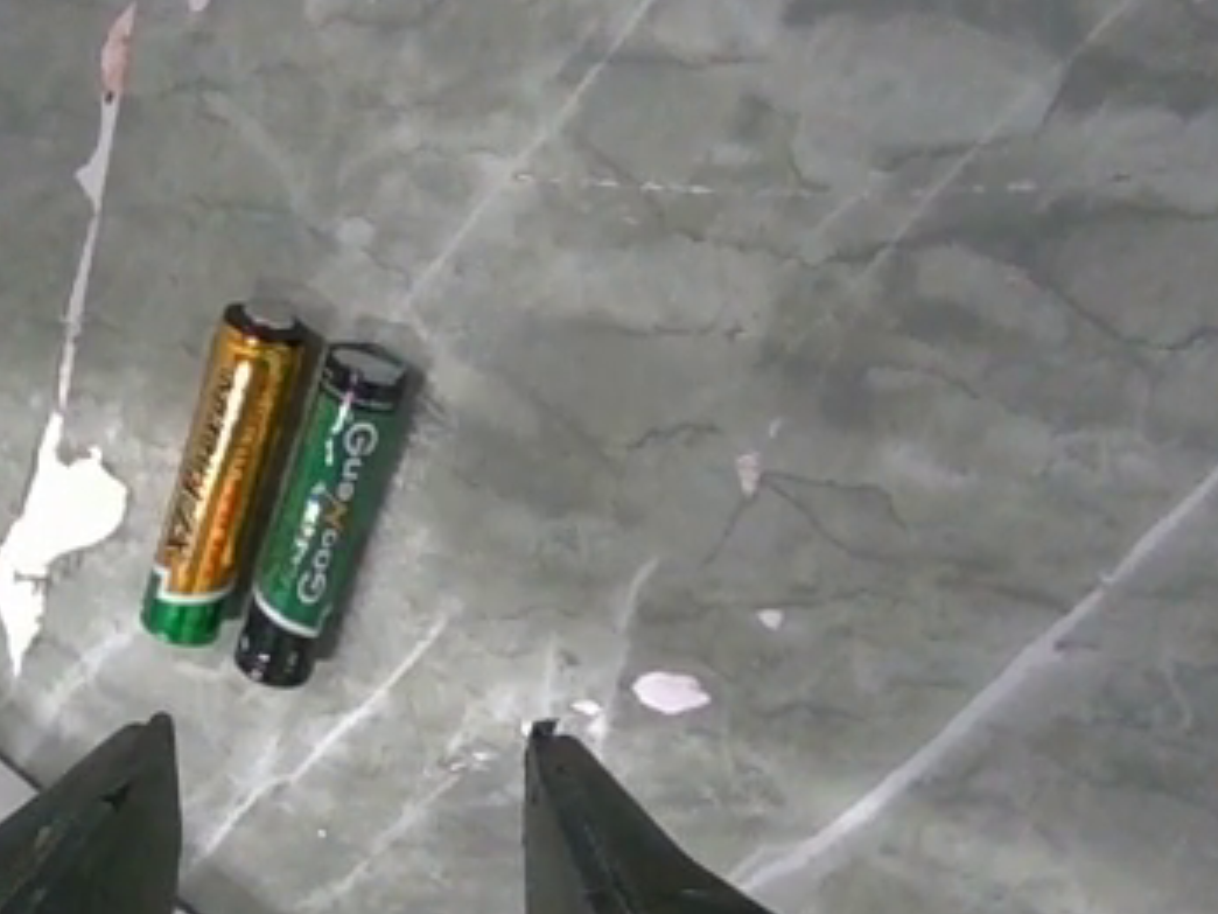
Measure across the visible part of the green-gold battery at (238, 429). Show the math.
Real size ~ 4.3 cm
Edge pixels: (183, 642), (271, 307)
Apparent size = sqrt((271 - 183)**2 + (642 - 307)**2) = 346 px
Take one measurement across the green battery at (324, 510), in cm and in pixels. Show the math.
Real size ~ 4.4 cm
Edge pixels: (264, 684), (381, 351)
Apparent size = sqrt((381 - 264)**2 + (684 - 351)**2) = 353 px
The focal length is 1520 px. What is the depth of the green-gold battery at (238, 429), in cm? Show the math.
Depth = focal length * real size / apparent size = 1520 * 4.3 / 346 = 18.9 cm
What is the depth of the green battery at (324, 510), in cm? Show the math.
Depth = focal length * real size / apparent size = 1520 * 4.4 / 353 = 18.9 cm
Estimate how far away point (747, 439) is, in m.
0.168
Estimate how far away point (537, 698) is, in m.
0.187
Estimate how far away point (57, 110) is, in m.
0.181
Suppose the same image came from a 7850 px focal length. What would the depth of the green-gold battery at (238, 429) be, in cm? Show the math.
Depth = focal length * real size / apparent size = 7850 * 4.3 / 346 = 97.6 cm
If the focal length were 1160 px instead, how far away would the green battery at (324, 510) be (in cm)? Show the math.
Depth = focal length * real size / apparent size = 1160 * 4.4 / 353 = 14.5 cm
